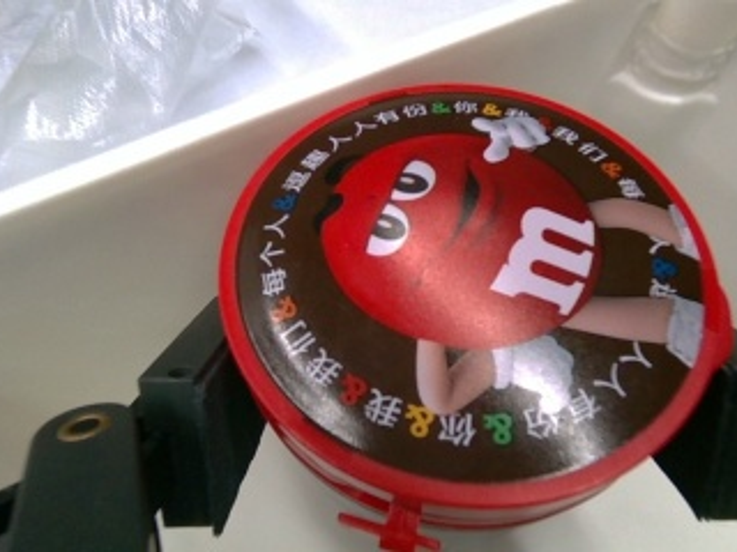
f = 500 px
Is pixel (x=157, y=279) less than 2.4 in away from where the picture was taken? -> nope
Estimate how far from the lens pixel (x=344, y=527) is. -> 125 mm
